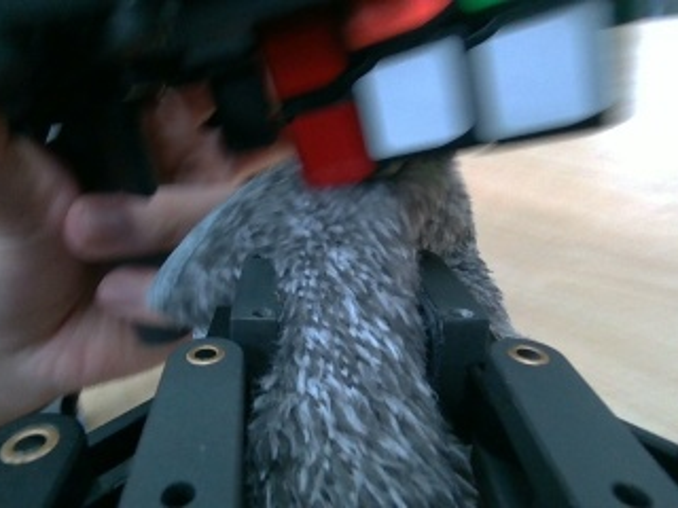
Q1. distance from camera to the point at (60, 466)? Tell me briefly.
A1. In camera coordinates, the point at (60, 466) has a depth of 50 mm.

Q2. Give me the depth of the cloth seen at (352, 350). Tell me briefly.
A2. Along the camera's viewing axis, the cloth seen at (352, 350) is 70 mm out.

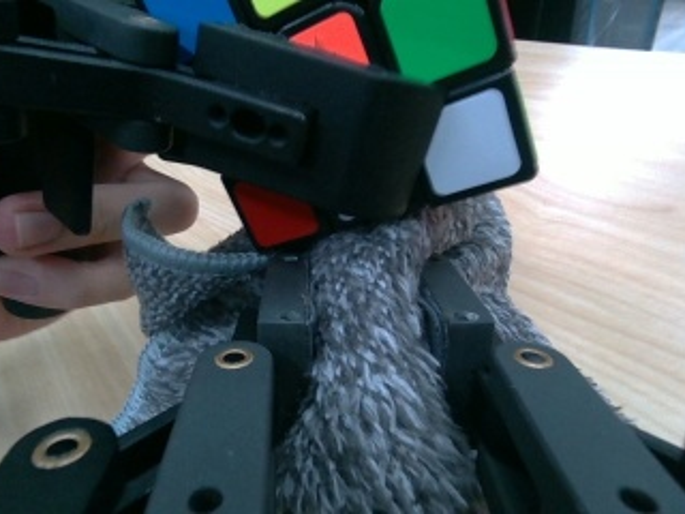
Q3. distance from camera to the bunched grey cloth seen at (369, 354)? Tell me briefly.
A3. In camera coordinates, the bunched grey cloth seen at (369, 354) has a depth of 71 mm.

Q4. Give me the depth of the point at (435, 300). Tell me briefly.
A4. Along the camera's viewing axis, the point at (435, 300) is 79 mm out.

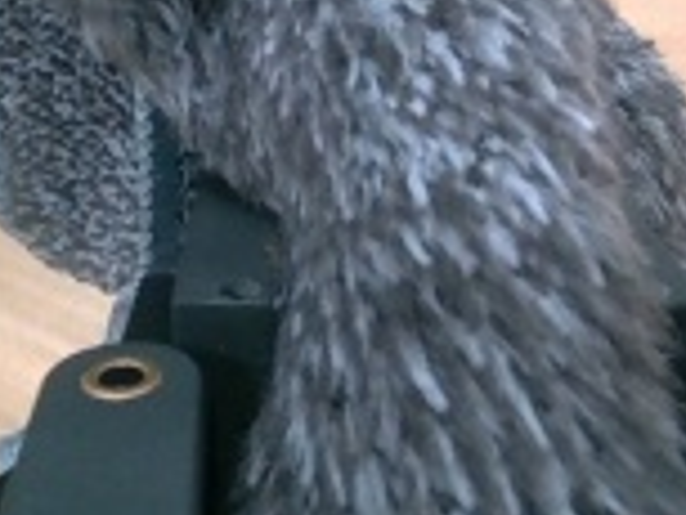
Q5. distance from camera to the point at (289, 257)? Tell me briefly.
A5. In camera coordinates, the point at (289, 257) has a depth of 78 mm.

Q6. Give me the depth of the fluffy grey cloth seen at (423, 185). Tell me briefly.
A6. Along the camera's viewing axis, the fluffy grey cloth seen at (423, 185) is 71 mm out.

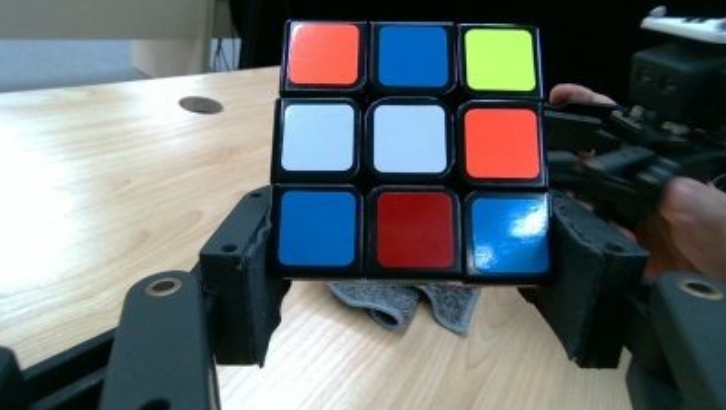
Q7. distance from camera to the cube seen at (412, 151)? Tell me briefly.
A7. In camera coordinates, the cube seen at (412, 151) has a depth of 88 mm.

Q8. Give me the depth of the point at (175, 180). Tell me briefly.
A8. Along the camera's viewing axis, the point at (175, 180) is 328 mm out.

